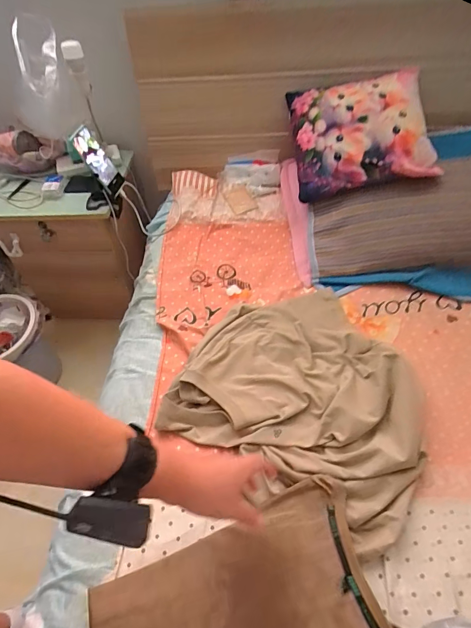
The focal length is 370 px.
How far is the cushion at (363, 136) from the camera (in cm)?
94.2
